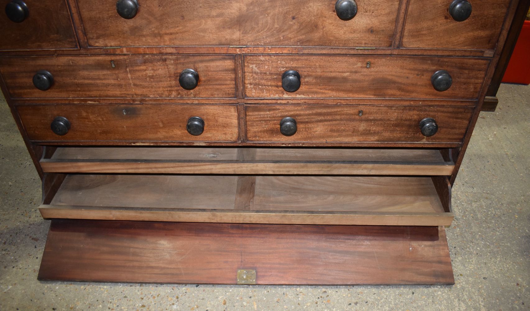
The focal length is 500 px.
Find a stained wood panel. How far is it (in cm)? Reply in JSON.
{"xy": [245, 251], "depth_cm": 143.4}
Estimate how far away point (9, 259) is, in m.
1.459
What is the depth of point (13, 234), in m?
1.533
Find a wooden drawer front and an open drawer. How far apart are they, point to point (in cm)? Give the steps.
Wooden drawer front: at (361, 76), depth ≈ 120.4 cm
Open drawer: at (256, 199), depth ≈ 144.3 cm
Offset across the image ≈ 40.9 cm
Depth offset = 144.3 - 120.4 = 23.9 cm
Distance = sqrt(offset across the image^2 + depth offset^2) = sqrt(40.9^2 + 23.9^2) = 47.4 cm
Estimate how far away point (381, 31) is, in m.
1.135
